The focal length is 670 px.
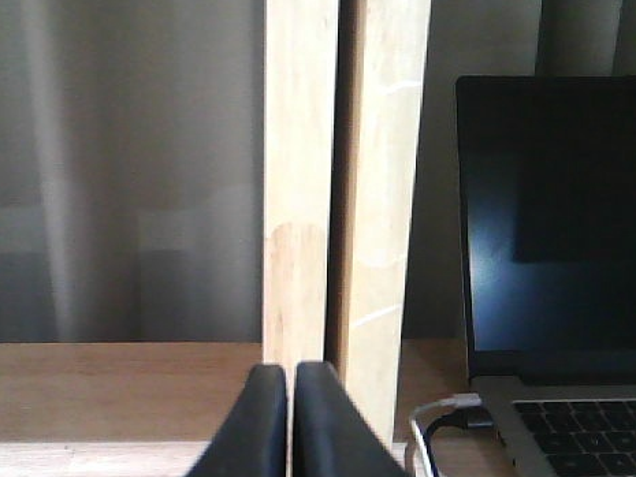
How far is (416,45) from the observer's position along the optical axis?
0.18 metres

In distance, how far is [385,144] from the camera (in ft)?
0.60

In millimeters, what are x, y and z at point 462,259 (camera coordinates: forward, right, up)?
(471, 99, -14)

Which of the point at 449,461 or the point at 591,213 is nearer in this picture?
the point at 449,461

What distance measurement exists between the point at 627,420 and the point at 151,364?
0.33m

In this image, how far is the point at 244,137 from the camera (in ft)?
1.82

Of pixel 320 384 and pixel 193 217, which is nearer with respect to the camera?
pixel 320 384

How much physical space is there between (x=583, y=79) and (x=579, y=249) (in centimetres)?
11.4

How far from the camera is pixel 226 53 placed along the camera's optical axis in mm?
534

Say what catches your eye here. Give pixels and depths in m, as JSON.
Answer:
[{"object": "light wooden post", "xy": [302, 148], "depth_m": 0.205}, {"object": "laptop", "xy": [606, 284], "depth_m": 0.473}]

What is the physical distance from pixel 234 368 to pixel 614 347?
270mm

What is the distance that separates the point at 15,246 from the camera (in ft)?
1.84

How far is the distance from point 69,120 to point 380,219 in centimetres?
41.7

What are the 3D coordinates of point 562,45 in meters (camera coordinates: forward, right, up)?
(0.534, 0.187, 0.148)

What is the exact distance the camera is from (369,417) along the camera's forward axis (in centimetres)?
21.6

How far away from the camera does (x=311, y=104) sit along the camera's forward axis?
203mm

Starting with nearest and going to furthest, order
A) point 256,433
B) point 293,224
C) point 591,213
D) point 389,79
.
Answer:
1. point 256,433
2. point 389,79
3. point 293,224
4. point 591,213

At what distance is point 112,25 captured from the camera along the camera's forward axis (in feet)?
1.70
